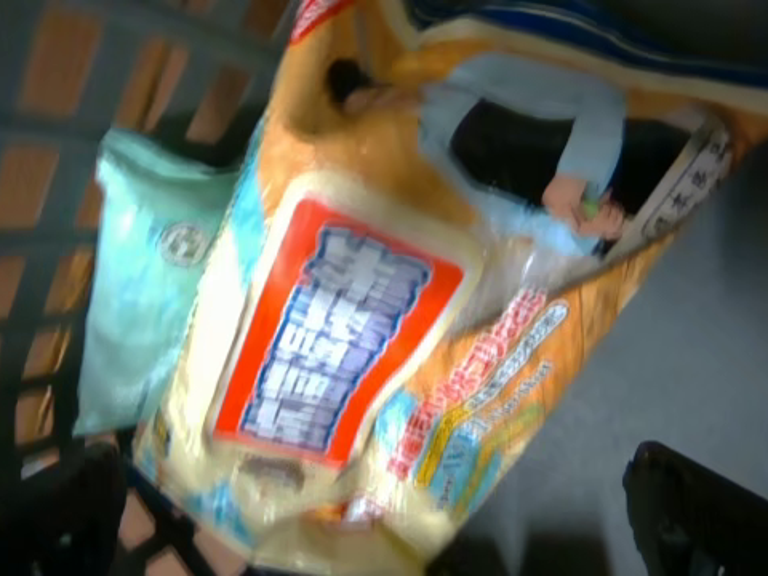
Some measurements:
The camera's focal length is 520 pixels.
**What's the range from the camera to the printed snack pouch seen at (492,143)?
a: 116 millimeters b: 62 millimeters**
a

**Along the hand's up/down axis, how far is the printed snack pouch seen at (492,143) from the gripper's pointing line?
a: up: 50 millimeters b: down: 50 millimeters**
a

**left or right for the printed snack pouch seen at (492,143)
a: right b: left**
a

